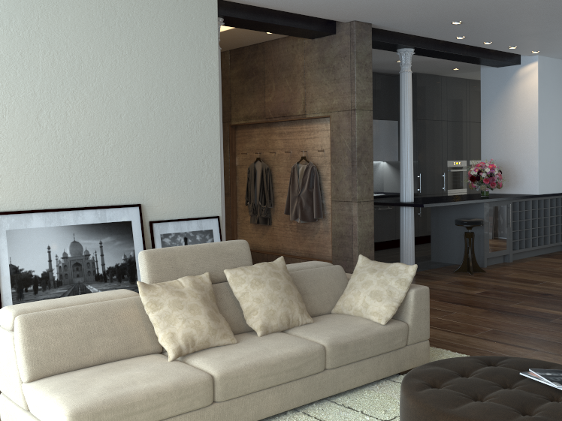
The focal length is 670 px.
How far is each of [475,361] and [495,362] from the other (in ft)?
0.37

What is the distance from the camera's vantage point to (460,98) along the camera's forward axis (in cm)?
1216

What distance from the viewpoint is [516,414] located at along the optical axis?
9.44ft

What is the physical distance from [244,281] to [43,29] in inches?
99.0

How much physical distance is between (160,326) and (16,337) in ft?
2.41

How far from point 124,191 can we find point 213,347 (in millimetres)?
2079

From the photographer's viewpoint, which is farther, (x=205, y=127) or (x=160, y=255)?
(x=205, y=127)

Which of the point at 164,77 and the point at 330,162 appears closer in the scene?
the point at 164,77

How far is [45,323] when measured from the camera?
11.7 feet

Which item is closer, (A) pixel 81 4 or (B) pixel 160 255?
(B) pixel 160 255

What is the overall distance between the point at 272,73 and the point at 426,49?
79.6 inches

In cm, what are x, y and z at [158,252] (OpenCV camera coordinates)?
(-74, 25, 409)

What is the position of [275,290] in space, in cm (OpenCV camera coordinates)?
(-3, 51, 429)

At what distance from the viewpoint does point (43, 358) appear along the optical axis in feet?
11.4

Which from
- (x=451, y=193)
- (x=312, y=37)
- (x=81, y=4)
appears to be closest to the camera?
(x=81, y=4)

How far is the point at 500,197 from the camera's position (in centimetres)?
914

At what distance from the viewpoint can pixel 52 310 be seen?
3.64m

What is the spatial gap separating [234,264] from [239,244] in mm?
151

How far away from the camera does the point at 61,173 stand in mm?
5182

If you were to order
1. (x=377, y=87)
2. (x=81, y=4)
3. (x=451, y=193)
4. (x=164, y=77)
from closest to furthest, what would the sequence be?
(x=81, y=4)
(x=164, y=77)
(x=377, y=87)
(x=451, y=193)

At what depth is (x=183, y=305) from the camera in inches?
152

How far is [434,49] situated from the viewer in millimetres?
8484

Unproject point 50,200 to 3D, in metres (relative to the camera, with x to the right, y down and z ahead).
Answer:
(-1.75, -0.08, 5.14)
